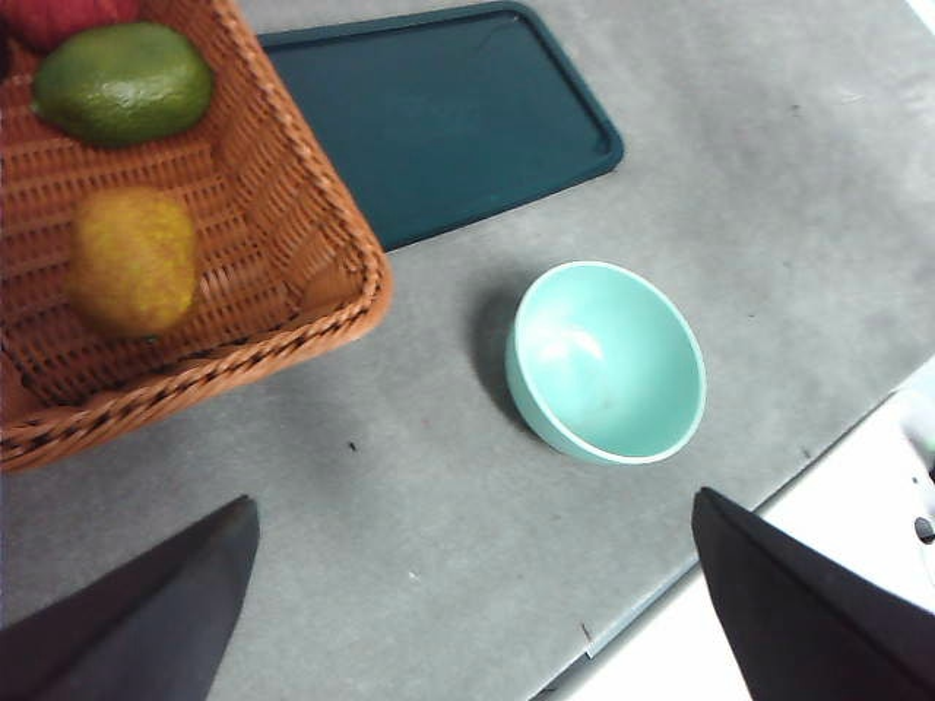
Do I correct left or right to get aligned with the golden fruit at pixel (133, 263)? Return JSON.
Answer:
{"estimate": "left"}
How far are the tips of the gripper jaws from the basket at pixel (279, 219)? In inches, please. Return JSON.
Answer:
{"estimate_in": 10.6}
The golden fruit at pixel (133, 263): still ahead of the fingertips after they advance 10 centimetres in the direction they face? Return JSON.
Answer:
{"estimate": true}
